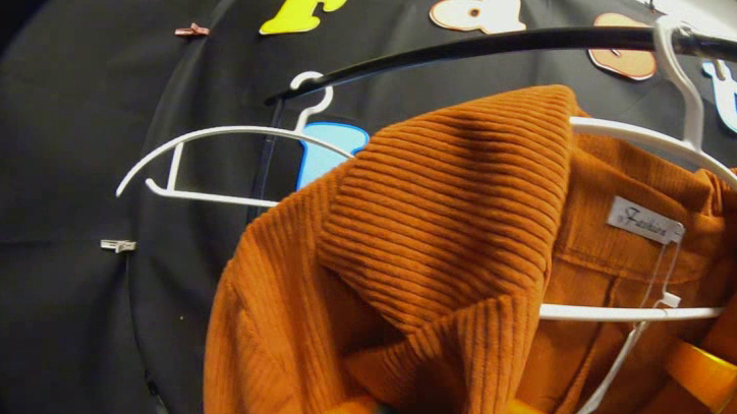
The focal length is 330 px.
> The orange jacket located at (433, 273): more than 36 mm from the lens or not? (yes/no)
Yes
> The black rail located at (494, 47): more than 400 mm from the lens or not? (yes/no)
No
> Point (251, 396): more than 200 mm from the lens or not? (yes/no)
No
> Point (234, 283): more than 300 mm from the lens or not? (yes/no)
No
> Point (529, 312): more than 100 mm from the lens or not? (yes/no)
No
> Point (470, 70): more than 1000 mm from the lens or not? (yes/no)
No
